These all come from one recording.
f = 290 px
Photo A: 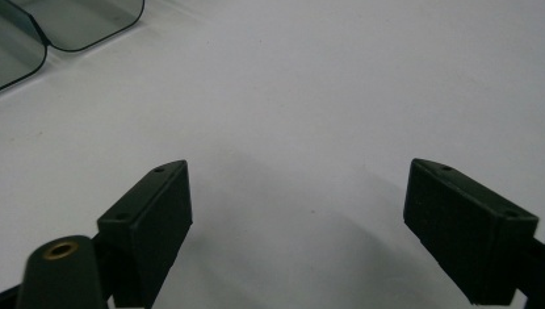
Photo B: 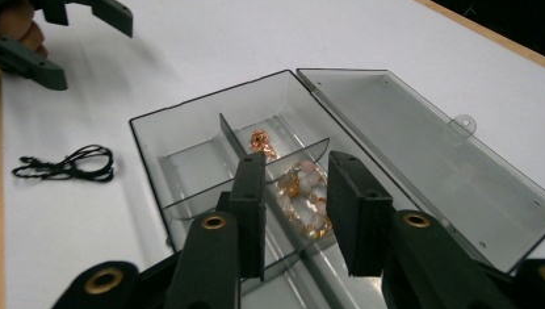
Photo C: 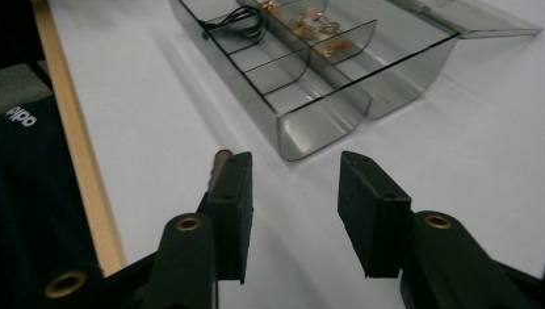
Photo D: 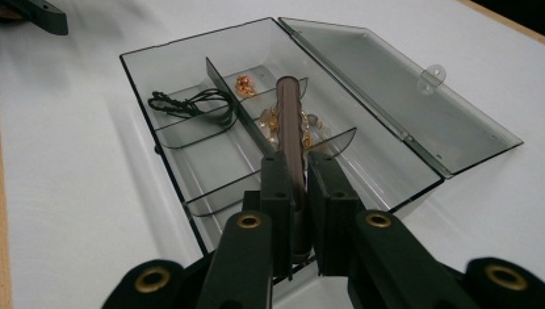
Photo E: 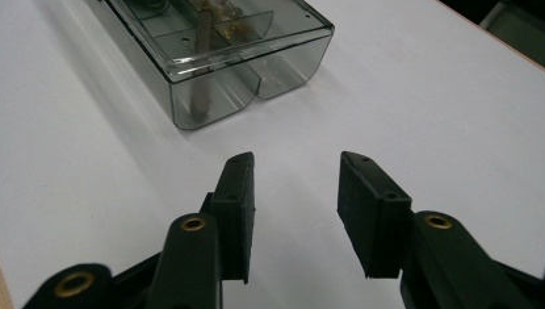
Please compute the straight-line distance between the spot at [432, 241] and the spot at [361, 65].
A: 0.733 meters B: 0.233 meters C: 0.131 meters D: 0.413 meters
B
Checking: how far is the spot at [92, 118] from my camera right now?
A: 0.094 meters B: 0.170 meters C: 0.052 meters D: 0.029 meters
B
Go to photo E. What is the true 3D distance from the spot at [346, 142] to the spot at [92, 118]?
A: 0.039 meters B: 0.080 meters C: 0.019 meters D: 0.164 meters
D
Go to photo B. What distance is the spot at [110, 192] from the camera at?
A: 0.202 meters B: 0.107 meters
A
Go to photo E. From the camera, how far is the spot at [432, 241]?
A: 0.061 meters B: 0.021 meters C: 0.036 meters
A
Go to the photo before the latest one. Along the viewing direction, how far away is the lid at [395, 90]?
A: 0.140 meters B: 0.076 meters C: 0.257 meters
C
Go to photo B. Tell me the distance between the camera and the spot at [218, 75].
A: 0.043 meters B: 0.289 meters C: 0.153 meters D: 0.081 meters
B
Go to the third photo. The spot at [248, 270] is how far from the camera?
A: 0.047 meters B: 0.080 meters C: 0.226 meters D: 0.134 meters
D
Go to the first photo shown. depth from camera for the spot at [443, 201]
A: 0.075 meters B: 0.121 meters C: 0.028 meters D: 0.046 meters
A
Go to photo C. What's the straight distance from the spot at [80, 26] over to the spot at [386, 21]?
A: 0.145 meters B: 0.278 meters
B
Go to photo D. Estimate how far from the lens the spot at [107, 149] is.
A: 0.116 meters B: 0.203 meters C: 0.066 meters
B
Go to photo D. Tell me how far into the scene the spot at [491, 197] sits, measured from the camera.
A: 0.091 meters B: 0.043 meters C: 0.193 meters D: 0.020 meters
C
